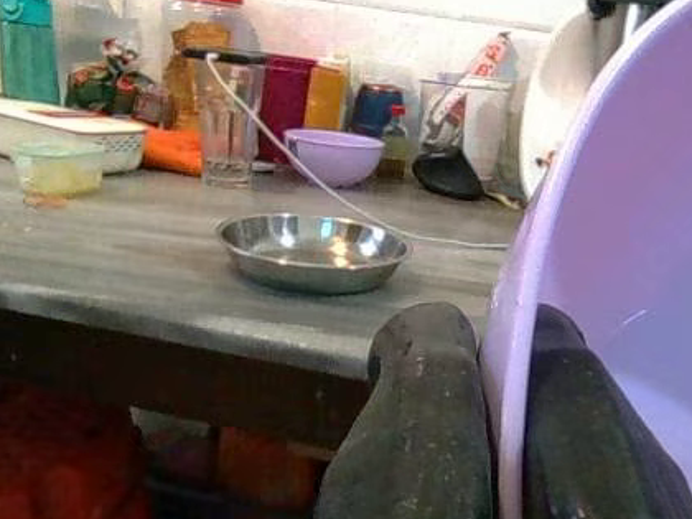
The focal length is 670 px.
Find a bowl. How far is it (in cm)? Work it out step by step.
Location: (343, 157)
Edges: (293, 154), (377, 163)
Apparent span = √((377 − 293)² + (163 − 154)²) = 84 px
True span ≈ 11.3 cm
Distance = focal length × true span / apparent span = 670 × 11.3 / 84 = 90.1 cm
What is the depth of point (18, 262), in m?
0.48
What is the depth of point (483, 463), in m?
0.06
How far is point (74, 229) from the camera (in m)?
0.58
